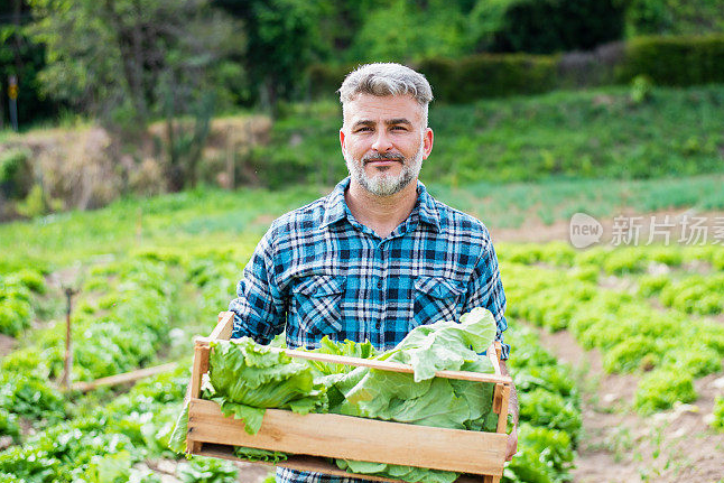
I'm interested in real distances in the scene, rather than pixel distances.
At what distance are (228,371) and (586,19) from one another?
1329 inches

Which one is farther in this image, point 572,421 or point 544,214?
point 544,214

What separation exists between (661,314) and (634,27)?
108 ft

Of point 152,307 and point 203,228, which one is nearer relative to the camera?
point 152,307

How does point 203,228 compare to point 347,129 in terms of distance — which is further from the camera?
point 203,228

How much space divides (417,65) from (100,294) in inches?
933

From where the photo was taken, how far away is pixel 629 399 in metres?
8.21

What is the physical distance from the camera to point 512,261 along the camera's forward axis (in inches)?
556

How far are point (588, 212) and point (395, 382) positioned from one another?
16305 mm

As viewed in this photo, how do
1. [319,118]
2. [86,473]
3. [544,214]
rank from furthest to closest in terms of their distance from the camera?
[319,118], [544,214], [86,473]

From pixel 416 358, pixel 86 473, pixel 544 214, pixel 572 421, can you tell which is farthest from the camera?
pixel 544 214

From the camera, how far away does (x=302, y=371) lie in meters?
2.79

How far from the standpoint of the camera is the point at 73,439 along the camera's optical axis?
20.2 feet

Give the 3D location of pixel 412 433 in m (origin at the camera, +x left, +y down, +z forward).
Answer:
(-0.18, 0.66, 2.78)

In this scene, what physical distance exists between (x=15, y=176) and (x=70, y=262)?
33.1ft

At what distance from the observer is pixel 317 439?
9.18 feet

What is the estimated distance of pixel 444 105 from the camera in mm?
32859

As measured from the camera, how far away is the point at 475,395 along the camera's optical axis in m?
2.89

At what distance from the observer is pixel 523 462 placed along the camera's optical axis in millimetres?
6370

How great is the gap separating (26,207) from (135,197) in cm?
338

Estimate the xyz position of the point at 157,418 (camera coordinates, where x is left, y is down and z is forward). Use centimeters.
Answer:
(167, 144, 659)

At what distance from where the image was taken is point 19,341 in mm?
9771

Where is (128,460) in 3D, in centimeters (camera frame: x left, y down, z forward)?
(161, 151, 557)
